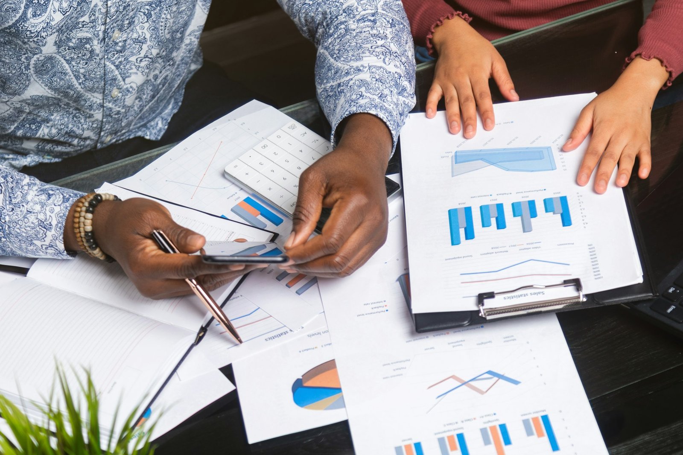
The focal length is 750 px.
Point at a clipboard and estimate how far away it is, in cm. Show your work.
Position in the image: (541, 303)
Opposite edges: (416, 326), (648, 268)
Size in pixels = √((648 - 416)² + (326 - 268)²) = 239 px
Real size ≈ 21.5 cm
Distance from the camera = focal length · real size / size in pixels = 750 · 21.5 / 239 = 67.5 cm
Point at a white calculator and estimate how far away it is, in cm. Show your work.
Position in the image: (278, 164)
Opposite edges: (244, 188), (320, 136)
Size in pixels = √((320 - 244)² + (188 - 136)²) = 92 px
Real size ≈ 10.1 cm
Distance from the camera = focal length · real size / size in pixels = 750 · 10.1 / 92 = 82.3 cm
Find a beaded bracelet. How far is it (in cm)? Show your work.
Position in the image: (87, 223)
Opposite edges: (90, 193), (90, 255)
Size in pixels = 255 - 193 = 62 px
Real size ≈ 6.3 cm
Distance from the camera = focal length · real size / size in pixels = 750 · 6.3 / 62 = 76.2 cm
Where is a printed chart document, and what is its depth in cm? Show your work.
Position in the image: (509, 210)
Opposite edges: (405, 192), (630, 231)
Size in pixels = √((630 - 405)² + (231 - 192)²) = 228 px
Real size ≈ 22.3 cm
Distance from the camera = focal length · real size / size in pixels = 750 · 22.3 / 228 = 73.4 cm
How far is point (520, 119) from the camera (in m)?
0.83
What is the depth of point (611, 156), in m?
0.77
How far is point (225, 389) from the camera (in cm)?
68.7
